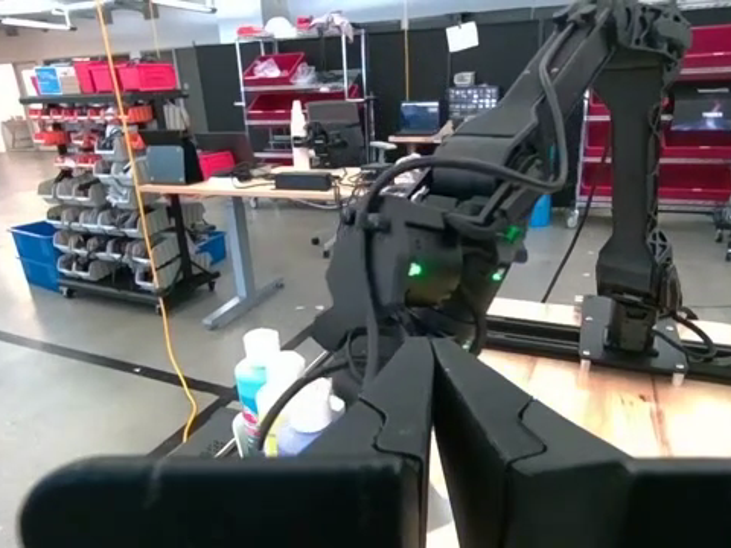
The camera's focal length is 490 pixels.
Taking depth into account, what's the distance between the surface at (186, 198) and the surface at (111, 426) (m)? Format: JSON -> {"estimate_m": 1.49}
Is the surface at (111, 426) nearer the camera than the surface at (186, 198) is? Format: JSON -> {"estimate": true}
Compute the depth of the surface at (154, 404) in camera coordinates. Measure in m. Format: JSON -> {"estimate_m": 2.10}
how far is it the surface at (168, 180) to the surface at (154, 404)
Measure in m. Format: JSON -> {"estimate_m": 1.14}
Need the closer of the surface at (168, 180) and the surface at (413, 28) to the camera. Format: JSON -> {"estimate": "surface at (168, 180)"}
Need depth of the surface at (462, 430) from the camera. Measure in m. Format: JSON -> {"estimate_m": 0.08}
